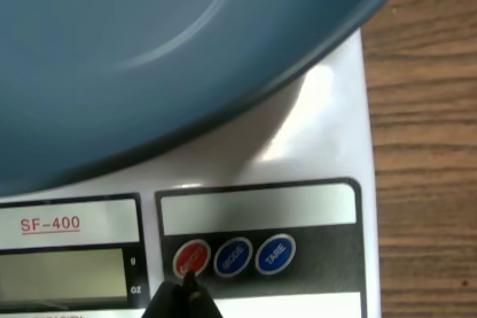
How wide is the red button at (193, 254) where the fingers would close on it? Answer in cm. 1.5 centimetres
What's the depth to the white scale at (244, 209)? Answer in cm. 12.6 centimetres
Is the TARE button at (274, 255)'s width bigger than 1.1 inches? No
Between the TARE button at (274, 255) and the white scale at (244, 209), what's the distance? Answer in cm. 1.9 centimetres
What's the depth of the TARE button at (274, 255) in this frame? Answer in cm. 12.6 centimetres
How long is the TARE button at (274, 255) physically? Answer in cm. 1.6 centimetres
